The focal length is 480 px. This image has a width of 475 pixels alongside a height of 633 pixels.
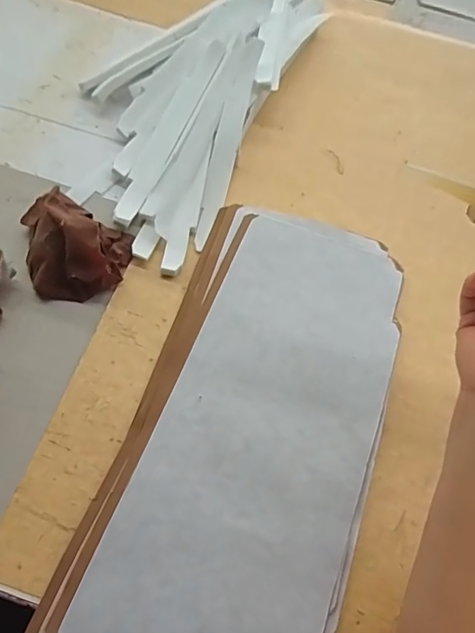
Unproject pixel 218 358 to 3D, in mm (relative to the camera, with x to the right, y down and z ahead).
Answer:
(-18, 39, 430)

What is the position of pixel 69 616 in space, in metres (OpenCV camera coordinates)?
(-0.119, 0.212, 0.312)

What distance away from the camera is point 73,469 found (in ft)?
1.217

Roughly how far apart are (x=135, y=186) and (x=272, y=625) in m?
0.419

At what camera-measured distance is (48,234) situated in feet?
1.416

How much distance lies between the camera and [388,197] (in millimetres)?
567

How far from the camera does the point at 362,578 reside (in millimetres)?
363

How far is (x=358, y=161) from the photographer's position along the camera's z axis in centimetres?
57.8

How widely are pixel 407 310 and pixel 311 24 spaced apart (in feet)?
1.283

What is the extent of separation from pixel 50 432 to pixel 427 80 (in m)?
0.598

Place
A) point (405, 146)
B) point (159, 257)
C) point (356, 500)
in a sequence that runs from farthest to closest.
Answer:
1. point (405, 146)
2. point (159, 257)
3. point (356, 500)

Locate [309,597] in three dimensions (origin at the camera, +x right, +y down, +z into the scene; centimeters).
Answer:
(5.3, 20.7, 34.0)

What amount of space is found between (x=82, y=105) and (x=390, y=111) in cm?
36.2

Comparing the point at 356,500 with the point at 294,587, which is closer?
the point at 294,587

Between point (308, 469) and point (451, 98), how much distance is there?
49.6cm

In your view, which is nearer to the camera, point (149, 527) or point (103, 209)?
point (149, 527)

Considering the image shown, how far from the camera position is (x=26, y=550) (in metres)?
0.334

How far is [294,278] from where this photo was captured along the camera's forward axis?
0.482 meters

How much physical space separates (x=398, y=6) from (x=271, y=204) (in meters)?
0.381

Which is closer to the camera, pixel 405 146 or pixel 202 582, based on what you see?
pixel 202 582

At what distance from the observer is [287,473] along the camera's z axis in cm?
38.6

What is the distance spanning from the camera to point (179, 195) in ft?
1.673

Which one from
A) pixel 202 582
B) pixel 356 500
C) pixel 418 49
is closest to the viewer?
pixel 202 582
